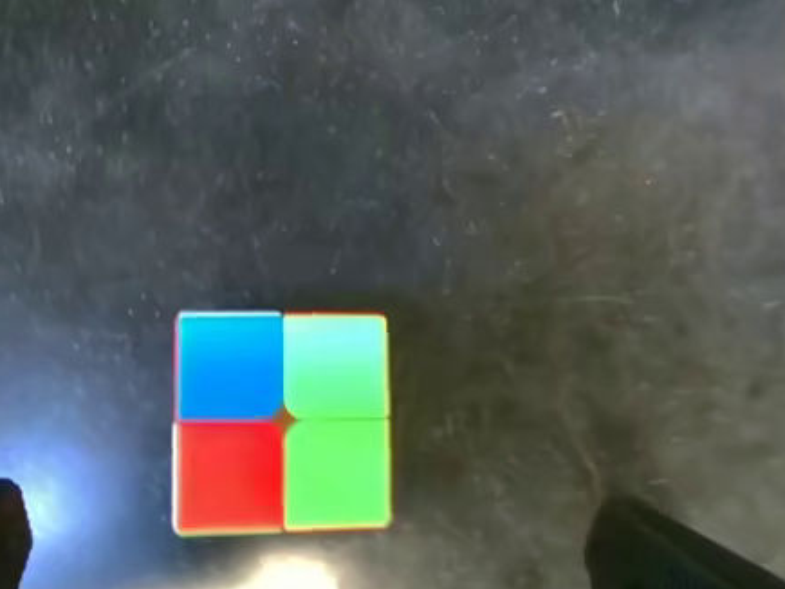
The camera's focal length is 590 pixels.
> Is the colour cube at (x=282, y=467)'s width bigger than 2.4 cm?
Yes.
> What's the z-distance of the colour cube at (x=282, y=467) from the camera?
13.3 cm.
